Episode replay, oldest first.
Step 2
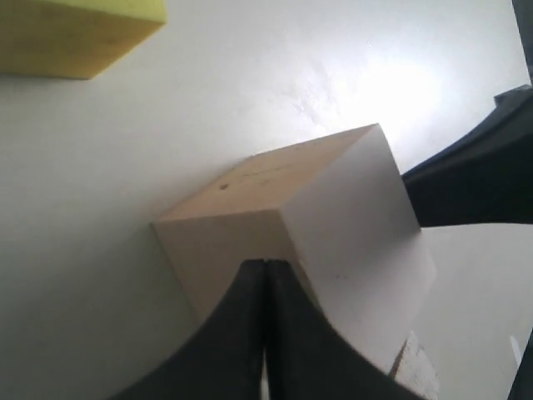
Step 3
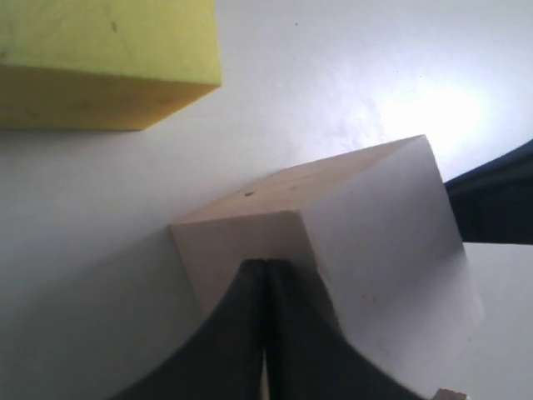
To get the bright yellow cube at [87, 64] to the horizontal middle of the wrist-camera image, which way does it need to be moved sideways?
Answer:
Right
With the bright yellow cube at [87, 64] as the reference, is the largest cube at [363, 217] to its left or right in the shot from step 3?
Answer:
Right
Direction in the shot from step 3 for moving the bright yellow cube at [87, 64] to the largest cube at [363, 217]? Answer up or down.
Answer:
Down
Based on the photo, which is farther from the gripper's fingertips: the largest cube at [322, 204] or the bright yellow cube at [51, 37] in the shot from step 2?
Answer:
The bright yellow cube
